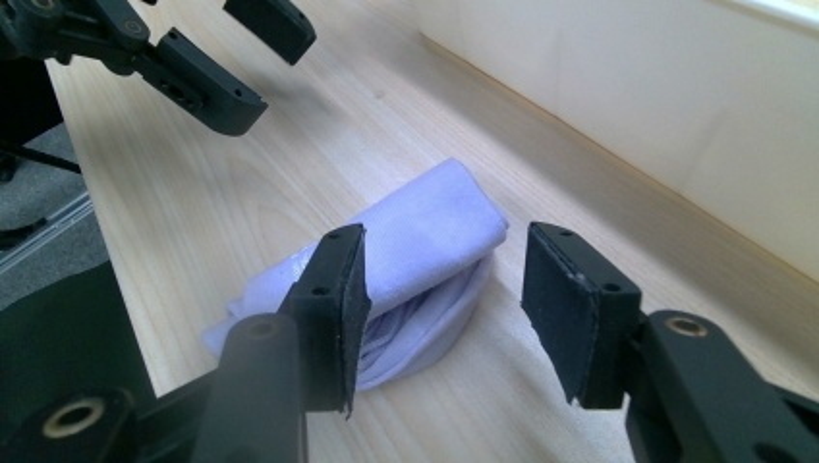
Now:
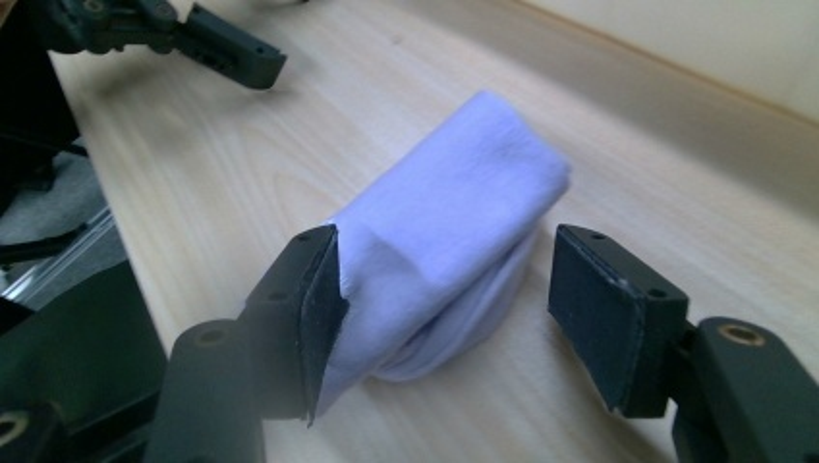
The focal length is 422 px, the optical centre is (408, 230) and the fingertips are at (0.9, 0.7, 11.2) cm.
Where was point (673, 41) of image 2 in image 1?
[603, 131]
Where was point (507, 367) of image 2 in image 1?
[452, 386]
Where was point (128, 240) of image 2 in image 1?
[113, 253]
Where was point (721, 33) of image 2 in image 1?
[636, 133]
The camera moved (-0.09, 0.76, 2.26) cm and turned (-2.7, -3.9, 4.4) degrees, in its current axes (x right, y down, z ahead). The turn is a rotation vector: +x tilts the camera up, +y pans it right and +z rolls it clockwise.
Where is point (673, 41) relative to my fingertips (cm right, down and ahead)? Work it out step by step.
Same point in image 1: (603, 131)
Lens distortion: small
Corrected for the turn = (603, 131) rotated by (2.7, 3.9, -4.4) degrees = (632, 89)
Shift in y = 89 - 41 = 48 px
Pixels from centre = 89 - 230 = -141 px
Depth = (focal length * move down - pixels from centre * move ahead) / shift = (422 * 0.76 - (-141) * 2.26) / 48 = (320.72 - (-318.66)) / 48 = 639.38 / 48 = 13.3 cm
Right of the camera ≈ 8.4 cm
Down from the camera ≈ -6.1 cm
Offset = (right, down, depth) - fingertips = (8.4, -6.1, 13.3) - (0.9, 0.7, 11.2) = (7.5, -6.8, 2.1) cm
Would the fingertips close on that exact spot? no
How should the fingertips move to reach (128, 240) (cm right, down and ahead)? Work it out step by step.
Same point in image 1: (113, 253)
Lens distortion: small
Corrected for the turn = (113, 253) rotated by (2.7, 3.9, -4.4) degrees = (156, 253)
Shift in x = 156 - 128 = 28 px
Pixels from centre = 156 - 408 = -252 px
Depth = (focal length * move right - pixels from centre * move ahead) / shift = (422 * (-0.09) - (-252) * 2.26) / 28 = (-37.98 - (-569.52)) / 28 = 531.54 / 28 = 19.0 cm
Right of the camera ≈ -12.8 cm
Down from the camera ≈ 0.4 cm
Offset = (right, down, depth) - fingertips = (-12.8, 0.4, 19.0) - (0.9, 0.7, 11.2) = (-13.7, -0.3, 7.8) cm
Would the fingertips close on that exact spot? no
